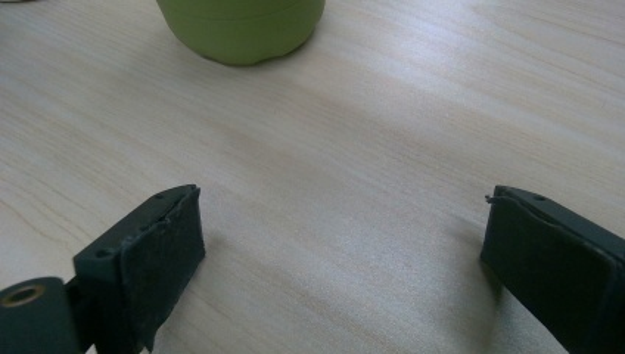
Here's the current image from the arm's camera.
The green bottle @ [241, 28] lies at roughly 118 mm from the camera.
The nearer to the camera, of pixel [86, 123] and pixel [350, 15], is pixel [86, 123].
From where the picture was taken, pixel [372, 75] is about 136 mm away.
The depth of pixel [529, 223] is 70 mm.
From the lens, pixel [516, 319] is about 93 mm away.
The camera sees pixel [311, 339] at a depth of 90 mm.
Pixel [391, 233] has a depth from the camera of 105 mm.
